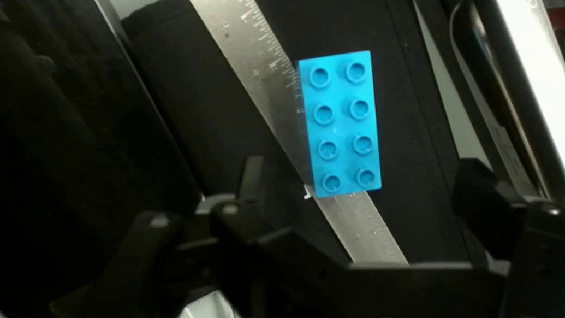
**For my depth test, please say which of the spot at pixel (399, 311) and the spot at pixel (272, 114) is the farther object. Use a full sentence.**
Of the spot at pixel (399, 311) and the spot at pixel (272, 114), the more remote from the camera is the spot at pixel (272, 114).

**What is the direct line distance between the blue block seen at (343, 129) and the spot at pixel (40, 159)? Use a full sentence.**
The straight-line distance between the blue block seen at (343, 129) and the spot at pixel (40, 159) is 14.8 centimeters.

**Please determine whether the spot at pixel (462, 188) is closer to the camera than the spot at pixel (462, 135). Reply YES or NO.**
YES

